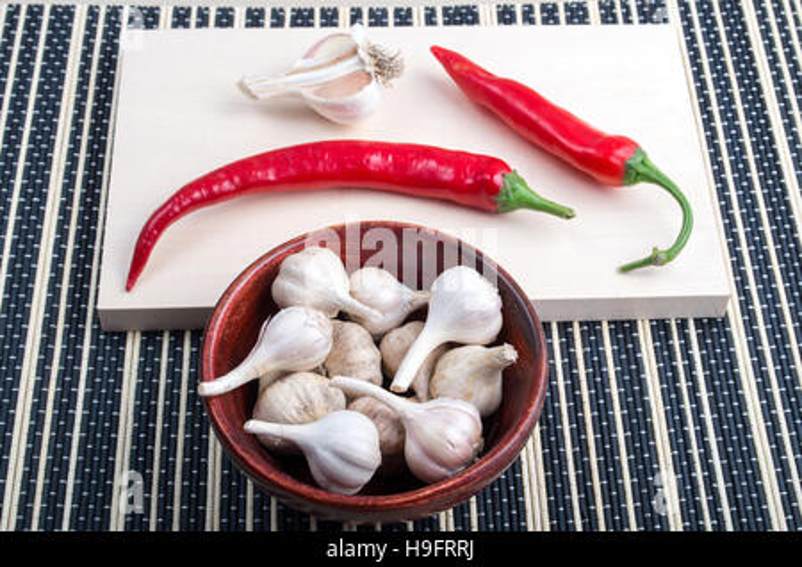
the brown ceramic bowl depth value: 0.49 m
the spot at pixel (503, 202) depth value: 0.56 m
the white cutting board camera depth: 0.59 m
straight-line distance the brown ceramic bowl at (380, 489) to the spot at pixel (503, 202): 0.12 m
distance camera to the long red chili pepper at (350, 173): 0.56 m
